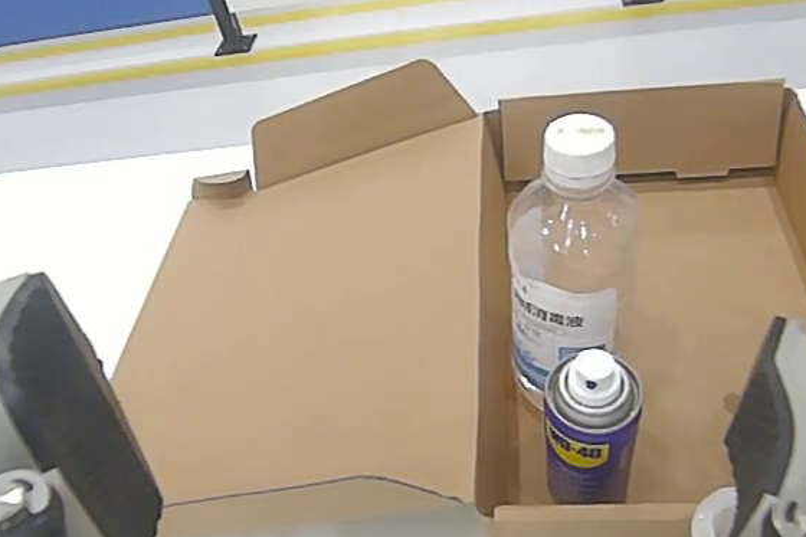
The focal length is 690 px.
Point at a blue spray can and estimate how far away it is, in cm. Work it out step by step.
Pixel: (593, 432)
Edges: (546, 426), (638, 426)
Apparent span = 638 - 546 = 92 px
Physical span ≈ 4.0 cm
Depth = focal length × physical span / apparent span = 690 × 4.0 / 92 = 30.0 cm
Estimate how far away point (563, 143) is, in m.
0.29
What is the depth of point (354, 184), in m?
0.52
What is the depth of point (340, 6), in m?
2.51
